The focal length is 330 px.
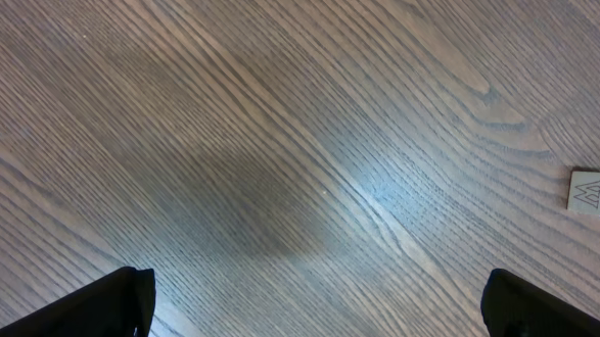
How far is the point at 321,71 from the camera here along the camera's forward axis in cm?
24.5

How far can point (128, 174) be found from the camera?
24.2 cm

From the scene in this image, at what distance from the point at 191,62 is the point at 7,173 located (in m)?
0.153

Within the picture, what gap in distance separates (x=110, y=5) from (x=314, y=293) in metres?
0.257

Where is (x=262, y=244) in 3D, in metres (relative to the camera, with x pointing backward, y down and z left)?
(-0.246, 0.056, 0.028)

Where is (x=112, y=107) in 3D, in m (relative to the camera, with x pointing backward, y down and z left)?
(-0.241, -0.044, 0.135)

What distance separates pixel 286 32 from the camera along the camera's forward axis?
0.244m

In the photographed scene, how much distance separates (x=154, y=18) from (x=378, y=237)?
230mm

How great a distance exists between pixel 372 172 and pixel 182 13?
7.13 inches

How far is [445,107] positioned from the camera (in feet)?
0.816

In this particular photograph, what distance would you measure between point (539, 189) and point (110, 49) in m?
0.338

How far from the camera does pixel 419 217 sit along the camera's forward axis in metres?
0.250

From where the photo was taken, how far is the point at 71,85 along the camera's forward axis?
239 mm

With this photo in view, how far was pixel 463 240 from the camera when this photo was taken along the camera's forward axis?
25.1 centimetres

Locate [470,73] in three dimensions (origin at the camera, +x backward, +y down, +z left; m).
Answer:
(-0.249, -0.073, -0.130)

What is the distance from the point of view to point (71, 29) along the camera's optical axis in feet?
0.783

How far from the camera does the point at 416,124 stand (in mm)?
248

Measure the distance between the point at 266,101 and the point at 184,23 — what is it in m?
0.082
